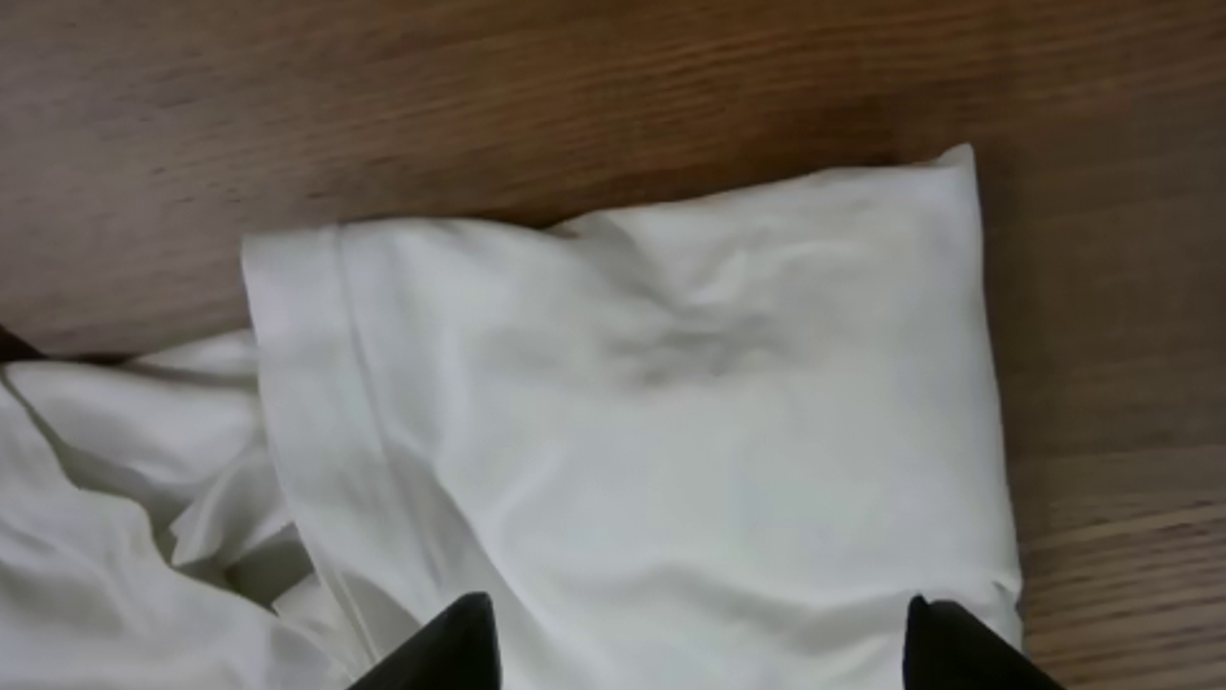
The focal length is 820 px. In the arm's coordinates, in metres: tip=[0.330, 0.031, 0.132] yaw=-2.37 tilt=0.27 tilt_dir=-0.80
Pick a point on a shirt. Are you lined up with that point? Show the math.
Shirt: pixel (653, 438)
Where the gripper would land: (721, 389)
Error right in the image: about -0.017 m
Error up in the image: about -0.014 m
Image right, in the arm's axes = (cos(yaw), sin(yaw)) = (cos(-2.37), sin(-2.37)) = (-0.717, -0.697)
Image up, in the arm's axes = (-sin(yaw), cos(yaw)) = (0.697, -0.717)
Move = error right * image right + error up * image up = -0.017 * (-0.717, -0.697) + (-0.014) * (0.697, -0.717) = (0.002, 0.022) m
New position = tip + move = (0.330, 0.031) + (0.002, 0.022) = (0.332, 0.053) m
Length of the move = sqrt(0.002^2 + 0.022^2) = 0.022 m
Lined up (within 0.02 m)? 0.022 >= 0.02, so no
